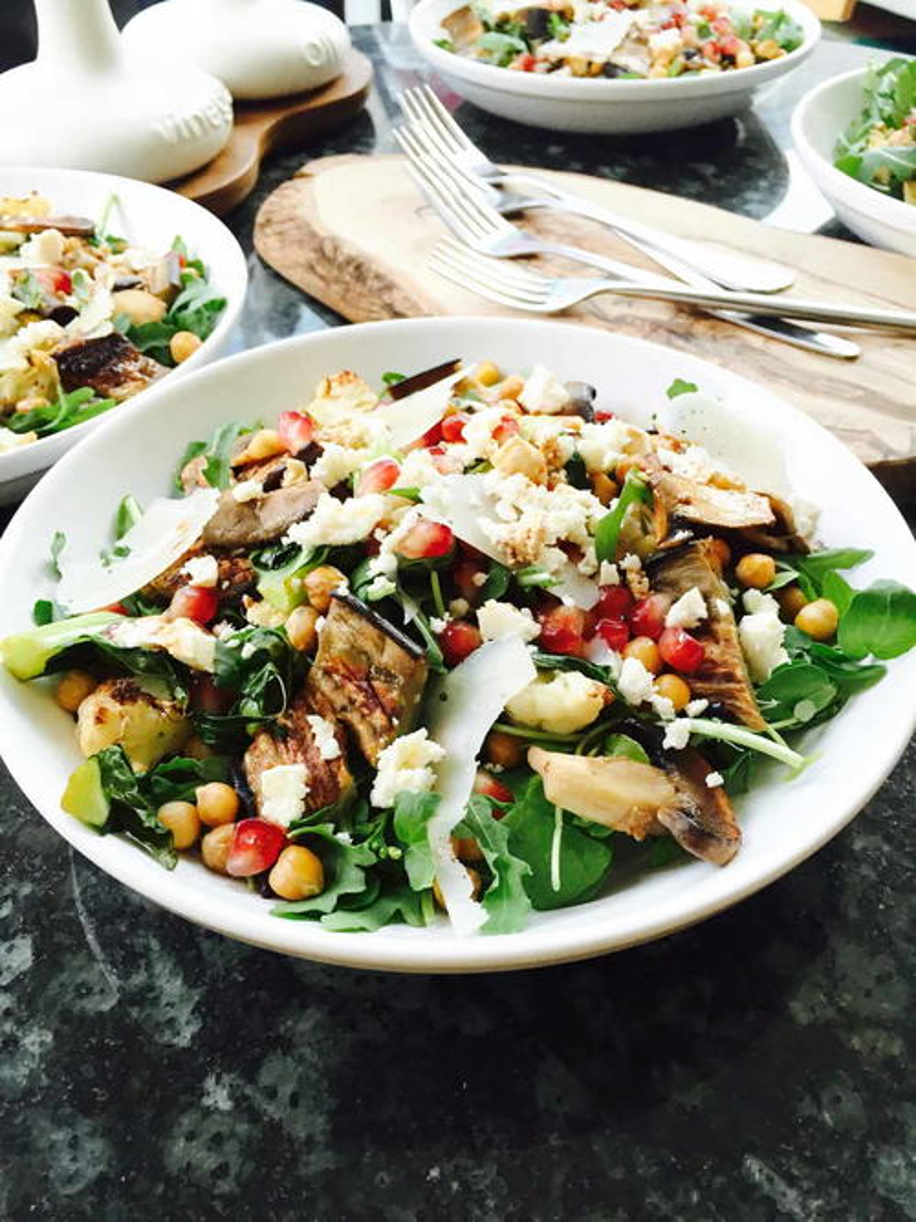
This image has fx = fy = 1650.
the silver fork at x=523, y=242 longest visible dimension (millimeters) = 190
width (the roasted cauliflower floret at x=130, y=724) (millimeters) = 27
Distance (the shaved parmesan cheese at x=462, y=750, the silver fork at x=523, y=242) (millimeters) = 307
